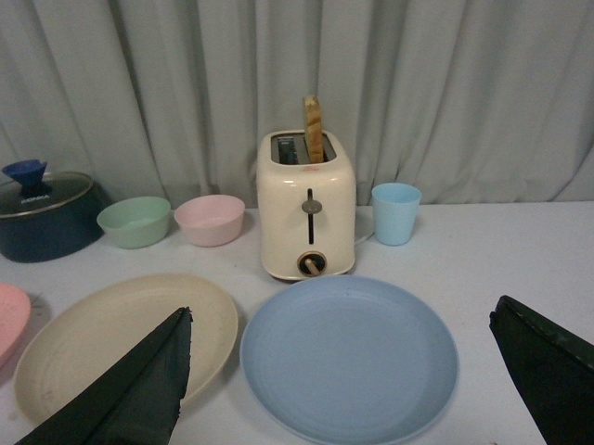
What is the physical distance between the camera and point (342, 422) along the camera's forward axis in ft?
1.117

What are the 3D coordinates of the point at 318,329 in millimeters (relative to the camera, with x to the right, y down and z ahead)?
(26, 123, 441)

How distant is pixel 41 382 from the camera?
14.71 inches

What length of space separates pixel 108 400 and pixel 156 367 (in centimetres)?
1.2

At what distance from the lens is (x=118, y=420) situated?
6.6 centimetres

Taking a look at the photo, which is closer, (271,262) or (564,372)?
(564,372)

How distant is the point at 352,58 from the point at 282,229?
11.26 inches

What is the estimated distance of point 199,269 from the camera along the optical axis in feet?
1.858

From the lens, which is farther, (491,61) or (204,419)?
(491,61)

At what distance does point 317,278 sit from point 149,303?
0.224 meters

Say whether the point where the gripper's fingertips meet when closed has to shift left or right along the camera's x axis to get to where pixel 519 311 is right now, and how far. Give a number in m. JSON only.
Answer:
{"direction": "right", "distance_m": 0.046}

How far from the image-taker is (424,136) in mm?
628

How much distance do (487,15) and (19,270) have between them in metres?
0.817

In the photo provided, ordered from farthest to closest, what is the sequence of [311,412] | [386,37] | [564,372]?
[386,37], [311,412], [564,372]

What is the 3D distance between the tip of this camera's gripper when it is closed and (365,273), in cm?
45.9

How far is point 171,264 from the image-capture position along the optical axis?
1.898ft

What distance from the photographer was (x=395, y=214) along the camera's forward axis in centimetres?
57.0

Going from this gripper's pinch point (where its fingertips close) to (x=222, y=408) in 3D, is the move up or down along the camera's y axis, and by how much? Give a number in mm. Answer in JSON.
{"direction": "down", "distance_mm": 157}

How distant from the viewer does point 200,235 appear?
1.976 ft

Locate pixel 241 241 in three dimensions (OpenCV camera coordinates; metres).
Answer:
(-0.095, 0.025, 0.633)

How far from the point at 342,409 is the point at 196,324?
0.202 meters

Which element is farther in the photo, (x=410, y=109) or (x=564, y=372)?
(x=410, y=109)

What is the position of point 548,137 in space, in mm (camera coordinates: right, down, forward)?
(439, -157, 641)

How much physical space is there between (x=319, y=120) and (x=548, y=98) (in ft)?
1.304

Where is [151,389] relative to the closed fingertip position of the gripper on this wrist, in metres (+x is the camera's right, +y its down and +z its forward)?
(-0.038, 0.012, -0.024)

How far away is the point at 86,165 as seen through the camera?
67.2cm

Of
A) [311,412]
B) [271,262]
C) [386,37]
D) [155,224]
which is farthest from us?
[155,224]
